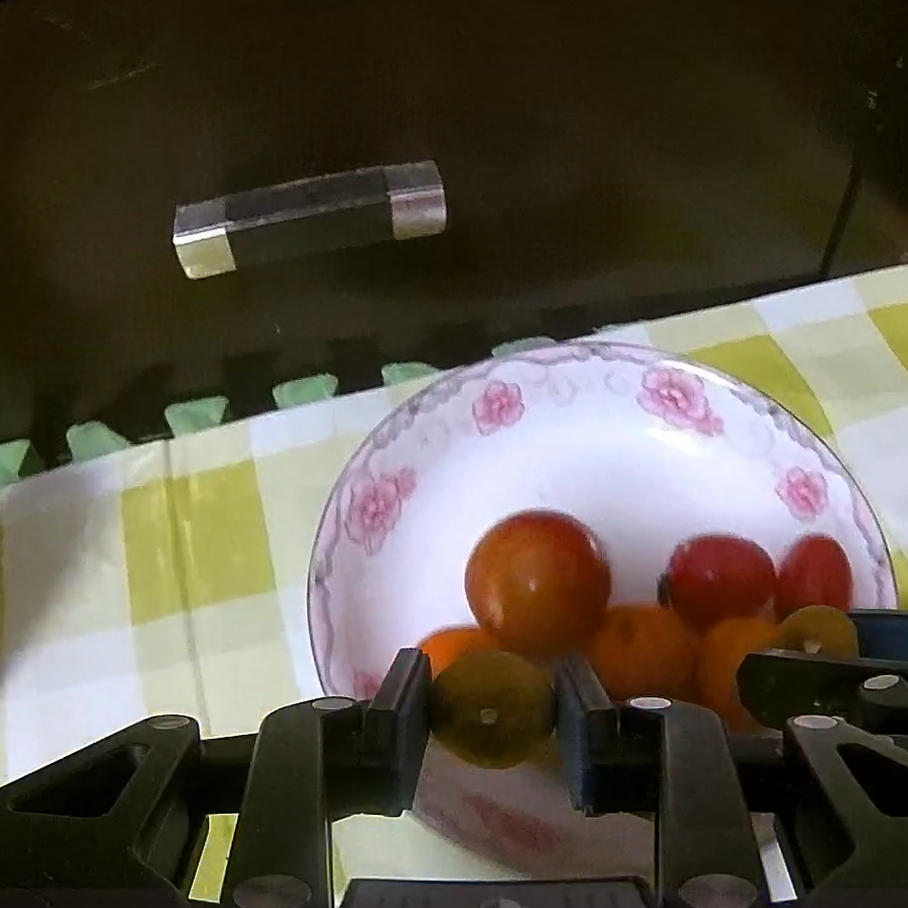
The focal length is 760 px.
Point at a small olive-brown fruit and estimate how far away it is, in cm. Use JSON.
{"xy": [493, 708], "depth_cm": 13.9}
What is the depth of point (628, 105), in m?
0.236
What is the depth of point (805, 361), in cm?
30.5
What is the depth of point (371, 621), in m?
0.226
